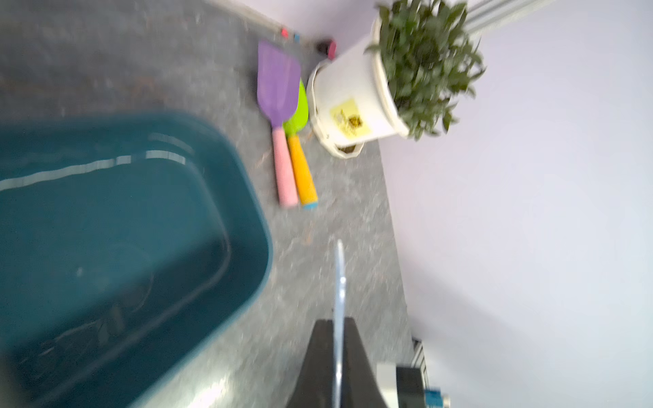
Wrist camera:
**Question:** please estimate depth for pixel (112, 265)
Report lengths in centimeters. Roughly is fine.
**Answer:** 18 cm

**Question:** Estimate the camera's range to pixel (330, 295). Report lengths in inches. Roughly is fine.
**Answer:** 15 in

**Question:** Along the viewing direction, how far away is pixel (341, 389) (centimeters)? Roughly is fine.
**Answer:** 6 cm

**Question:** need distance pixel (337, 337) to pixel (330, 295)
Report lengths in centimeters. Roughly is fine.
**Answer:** 32 cm

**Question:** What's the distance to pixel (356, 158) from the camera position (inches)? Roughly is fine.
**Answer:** 19 in

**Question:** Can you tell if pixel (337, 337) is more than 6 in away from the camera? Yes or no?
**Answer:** no

